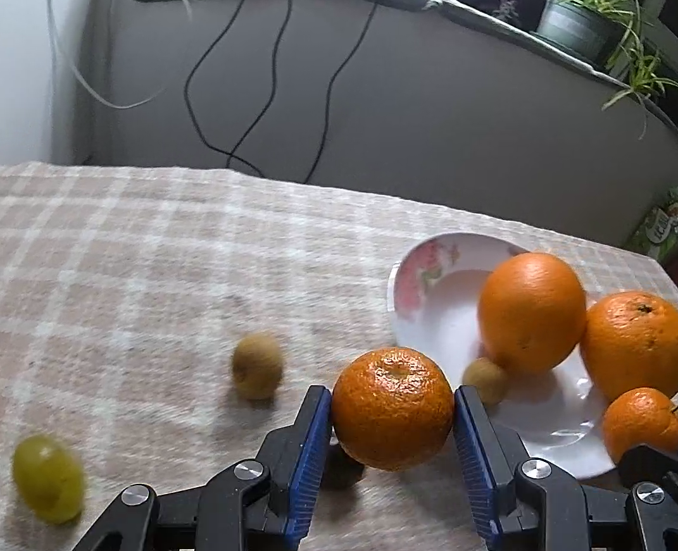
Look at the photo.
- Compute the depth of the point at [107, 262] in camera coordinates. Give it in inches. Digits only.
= 8.2
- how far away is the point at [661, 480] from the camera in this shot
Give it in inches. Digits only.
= 3.3
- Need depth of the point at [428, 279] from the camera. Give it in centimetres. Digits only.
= 22.8
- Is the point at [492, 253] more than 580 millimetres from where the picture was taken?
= no
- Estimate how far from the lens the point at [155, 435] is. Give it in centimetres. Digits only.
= 14.6
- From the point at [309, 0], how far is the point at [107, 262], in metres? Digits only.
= 0.413
